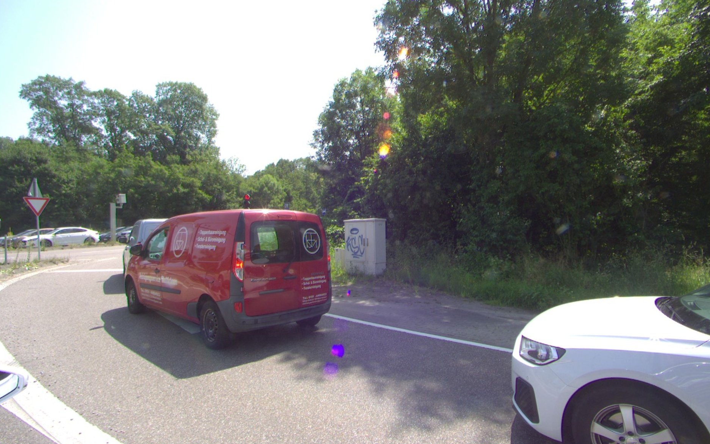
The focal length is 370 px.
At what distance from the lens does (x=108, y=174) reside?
47467 mm

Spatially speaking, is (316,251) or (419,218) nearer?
(316,251)

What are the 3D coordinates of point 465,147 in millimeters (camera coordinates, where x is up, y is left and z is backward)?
(2487, -3822, -12923)

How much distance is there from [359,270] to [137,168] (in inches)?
2045

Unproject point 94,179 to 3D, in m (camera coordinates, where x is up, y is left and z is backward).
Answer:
(5.12, 32.49, -47.02)

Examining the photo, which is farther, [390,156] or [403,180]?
[390,156]

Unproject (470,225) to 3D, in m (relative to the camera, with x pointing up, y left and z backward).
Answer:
(-0.09, -3.36, -10.78)

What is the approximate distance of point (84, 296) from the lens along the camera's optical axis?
847 cm

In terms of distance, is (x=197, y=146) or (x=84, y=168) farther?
(x=197, y=146)

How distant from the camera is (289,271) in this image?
5002 mm

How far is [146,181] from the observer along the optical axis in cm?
4860

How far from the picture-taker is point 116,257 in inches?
715

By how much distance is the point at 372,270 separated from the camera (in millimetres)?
10696

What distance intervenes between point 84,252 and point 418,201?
772 inches

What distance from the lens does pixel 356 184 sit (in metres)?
16.4

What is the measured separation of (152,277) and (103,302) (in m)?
2.75

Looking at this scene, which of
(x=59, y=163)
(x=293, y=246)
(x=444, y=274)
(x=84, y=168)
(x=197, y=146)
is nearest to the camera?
(x=293, y=246)

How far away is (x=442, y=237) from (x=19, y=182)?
2031 inches

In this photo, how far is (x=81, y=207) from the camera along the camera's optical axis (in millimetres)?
46307

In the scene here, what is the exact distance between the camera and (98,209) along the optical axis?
1801 inches

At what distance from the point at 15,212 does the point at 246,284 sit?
5434 cm

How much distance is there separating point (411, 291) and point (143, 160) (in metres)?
60.7

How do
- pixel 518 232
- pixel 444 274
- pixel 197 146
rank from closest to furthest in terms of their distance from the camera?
pixel 444 274, pixel 518 232, pixel 197 146
